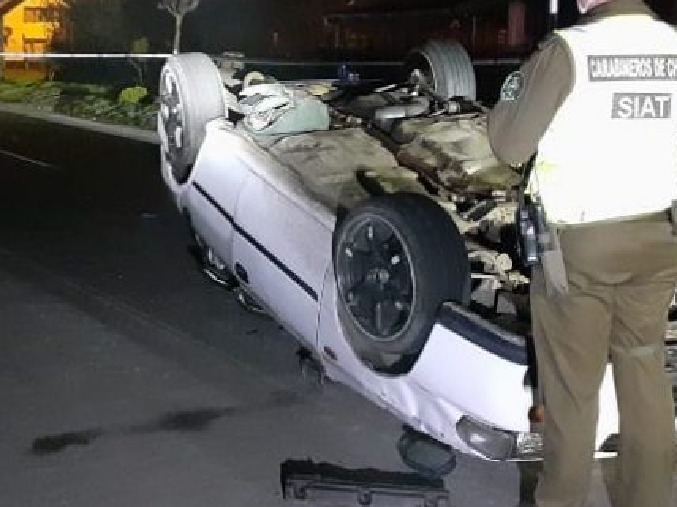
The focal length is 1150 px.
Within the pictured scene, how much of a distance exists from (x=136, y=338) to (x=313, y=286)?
6.29 ft

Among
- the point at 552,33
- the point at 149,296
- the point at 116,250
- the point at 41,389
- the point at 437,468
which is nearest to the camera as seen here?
the point at 552,33

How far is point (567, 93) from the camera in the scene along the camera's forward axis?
3496 mm

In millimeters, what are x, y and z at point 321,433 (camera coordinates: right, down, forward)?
(-74, 767, 4967)

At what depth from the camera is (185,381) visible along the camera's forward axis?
5.66 metres

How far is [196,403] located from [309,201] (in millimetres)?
1113

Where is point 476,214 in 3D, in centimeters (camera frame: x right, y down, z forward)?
(62, -18, 521)

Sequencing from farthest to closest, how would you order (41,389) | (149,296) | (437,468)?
(149,296) > (41,389) > (437,468)

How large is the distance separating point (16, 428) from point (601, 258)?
274 centimetres

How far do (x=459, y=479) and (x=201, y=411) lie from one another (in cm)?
130

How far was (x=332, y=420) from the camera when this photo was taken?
202 inches

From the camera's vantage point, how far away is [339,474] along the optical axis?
4.40m

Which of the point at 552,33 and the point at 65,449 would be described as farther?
the point at 65,449

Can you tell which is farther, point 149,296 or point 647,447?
point 149,296

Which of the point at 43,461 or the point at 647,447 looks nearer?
the point at 647,447

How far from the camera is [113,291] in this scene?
742cm

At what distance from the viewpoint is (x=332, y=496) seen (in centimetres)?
424

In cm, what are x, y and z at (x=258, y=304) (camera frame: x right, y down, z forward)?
(-41, 25, 583)

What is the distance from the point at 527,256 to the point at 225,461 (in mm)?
1653

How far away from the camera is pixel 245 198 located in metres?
5.50

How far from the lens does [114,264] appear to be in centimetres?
820

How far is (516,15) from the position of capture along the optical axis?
68.9 feet

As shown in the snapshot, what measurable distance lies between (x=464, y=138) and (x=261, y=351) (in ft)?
5.09
